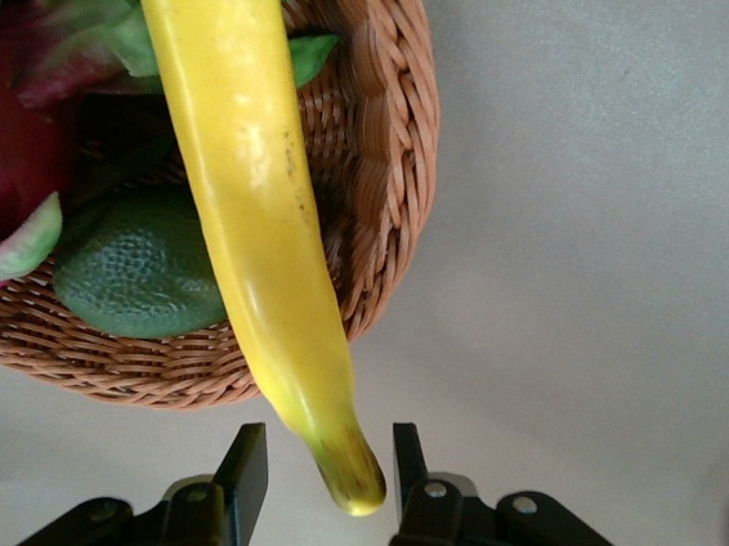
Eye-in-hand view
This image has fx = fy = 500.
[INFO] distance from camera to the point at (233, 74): 12.8 cm
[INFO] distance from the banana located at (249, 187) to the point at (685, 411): 27.7 cm
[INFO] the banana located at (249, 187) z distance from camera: 13.9 cm
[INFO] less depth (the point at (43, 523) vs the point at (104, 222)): The point at (104, 222)
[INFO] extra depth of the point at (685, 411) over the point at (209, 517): 17.4 cm
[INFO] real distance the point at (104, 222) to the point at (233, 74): 8.2 cm
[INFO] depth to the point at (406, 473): 12.7 cm
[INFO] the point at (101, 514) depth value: 10.6 cm
